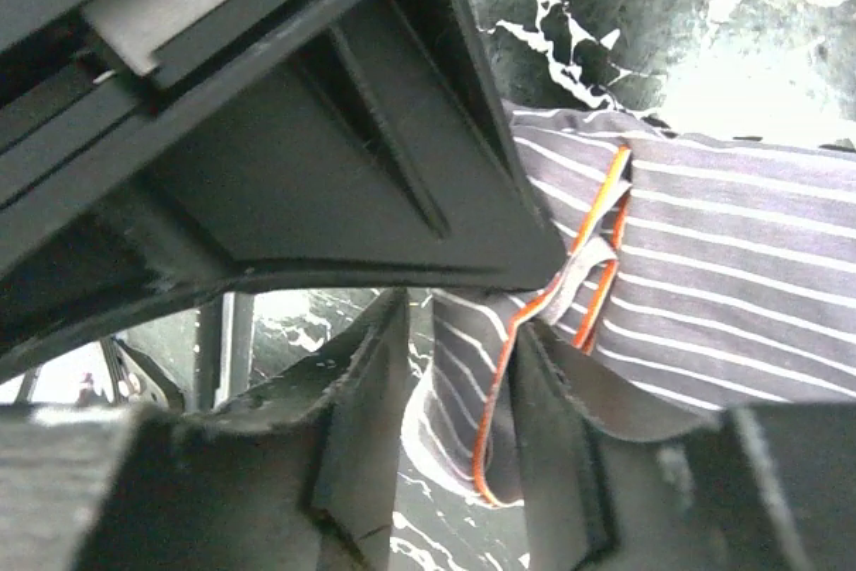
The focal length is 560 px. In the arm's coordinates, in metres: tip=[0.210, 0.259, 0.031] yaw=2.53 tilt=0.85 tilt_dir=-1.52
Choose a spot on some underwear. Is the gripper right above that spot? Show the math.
Underwear: pixel (735, 259)
Going straight down, the gripper lands at: (451, 309)
Offset right in the image ≈ 0.065 m
Offset up in the image ≈ 0.019 m
Image right, in the arm's axes = (cos(yaw), sin(yaw)) = (cos(2.53), sin(2.53)) = (-0.819, 0.574)
Image up, in the arm's axes = (-sin(yaw), cos(yaw)) = (-0.574, -0.819)
Move = offset right * image right + offset up * image up = 0.065 * (-0.819, 0.574) + 0.019 * (-0.574, -0.819) = (-0.064, 0.022) m
Target = tip + move = (0.210, 0.259) + (-0.064, 0.022) = (0.146, 0.281) m
Length of the move = sqrt((-0.064)^2 + 0.022^2) = 0.068 m
Lined up (within 0.02 m)? 0.068 >= 0.02, so no
